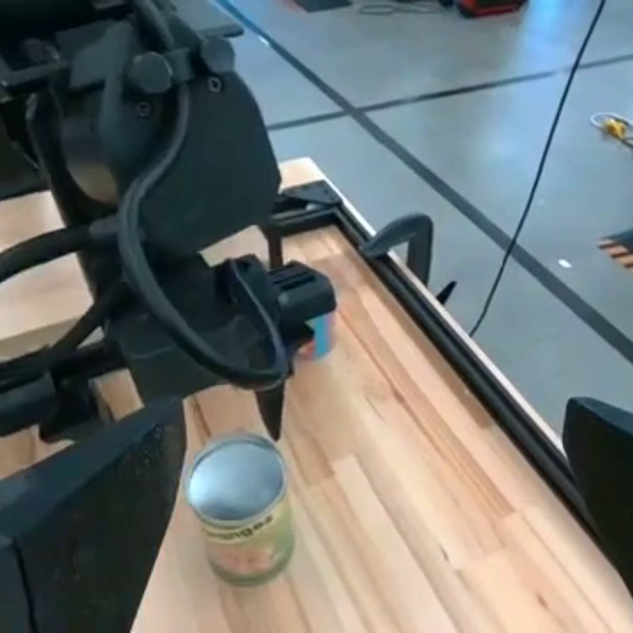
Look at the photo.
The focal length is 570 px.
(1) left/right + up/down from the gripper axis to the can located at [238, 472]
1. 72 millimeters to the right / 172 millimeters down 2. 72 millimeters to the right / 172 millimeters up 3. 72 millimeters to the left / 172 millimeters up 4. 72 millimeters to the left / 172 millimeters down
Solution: 4.
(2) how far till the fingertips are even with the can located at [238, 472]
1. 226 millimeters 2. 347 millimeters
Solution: 1.
